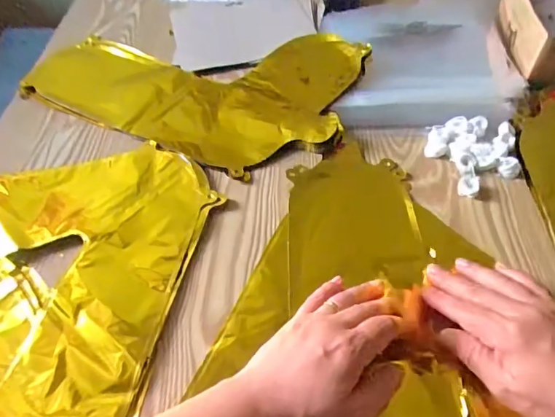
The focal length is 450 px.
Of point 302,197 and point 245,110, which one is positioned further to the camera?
point 245,110

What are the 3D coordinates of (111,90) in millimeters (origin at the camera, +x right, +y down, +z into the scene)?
(-216, -153, 584)

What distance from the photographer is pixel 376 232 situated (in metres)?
0.424

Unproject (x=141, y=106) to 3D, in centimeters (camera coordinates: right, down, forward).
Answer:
(-17.0, -12.8, 56.1)

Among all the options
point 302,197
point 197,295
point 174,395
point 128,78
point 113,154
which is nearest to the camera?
point 174,395

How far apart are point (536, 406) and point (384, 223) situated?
7.63 inches

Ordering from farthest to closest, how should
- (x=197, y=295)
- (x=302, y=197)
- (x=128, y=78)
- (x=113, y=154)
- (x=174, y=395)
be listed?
(x=128, y=78), (x=113, y=154), (x=302, y=197), (x=197, y=295), (x=174, y=395)

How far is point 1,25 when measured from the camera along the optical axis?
0.744m

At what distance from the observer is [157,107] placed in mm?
557

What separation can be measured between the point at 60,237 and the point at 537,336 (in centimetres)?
40.5

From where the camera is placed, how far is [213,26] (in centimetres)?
67.9

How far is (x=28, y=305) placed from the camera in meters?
0.381

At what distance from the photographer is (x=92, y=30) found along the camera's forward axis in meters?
0.691

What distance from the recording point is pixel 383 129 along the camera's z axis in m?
0.517

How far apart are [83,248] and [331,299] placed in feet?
0.772

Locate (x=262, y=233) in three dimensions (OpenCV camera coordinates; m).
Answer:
(-0.014, 0.024, 0.428)

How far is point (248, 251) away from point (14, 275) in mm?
209

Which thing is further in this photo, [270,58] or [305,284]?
[270,58]

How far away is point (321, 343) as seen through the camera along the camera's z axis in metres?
0.302

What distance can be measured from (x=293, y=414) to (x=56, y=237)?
284 mm

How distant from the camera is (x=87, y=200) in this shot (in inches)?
17.89

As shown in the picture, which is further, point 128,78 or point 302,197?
point 128,78

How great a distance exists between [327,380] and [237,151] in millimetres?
281
